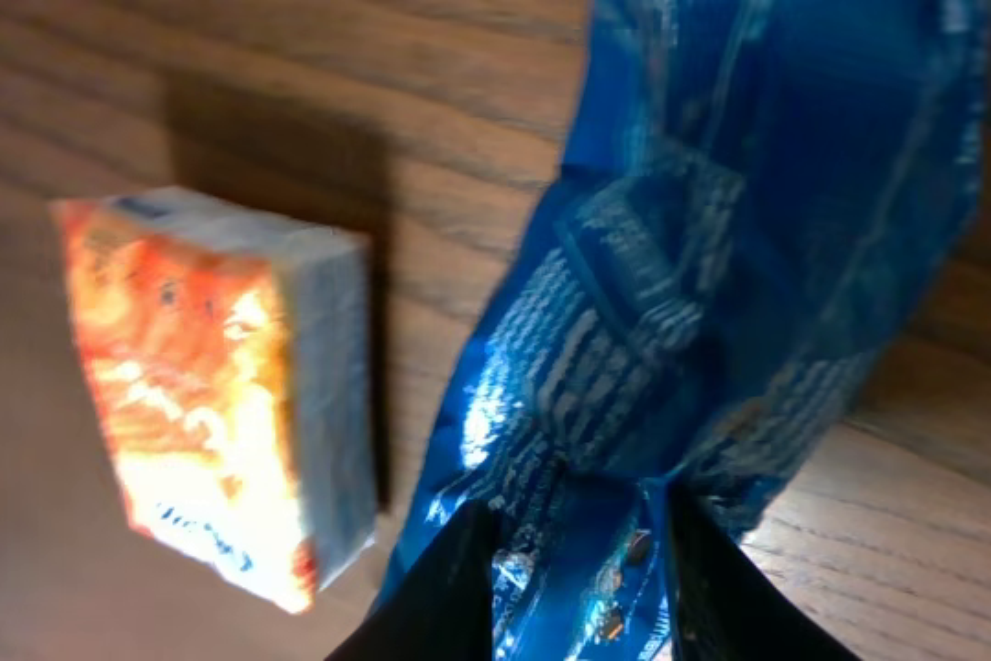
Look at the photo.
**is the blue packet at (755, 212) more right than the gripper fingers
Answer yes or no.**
yes

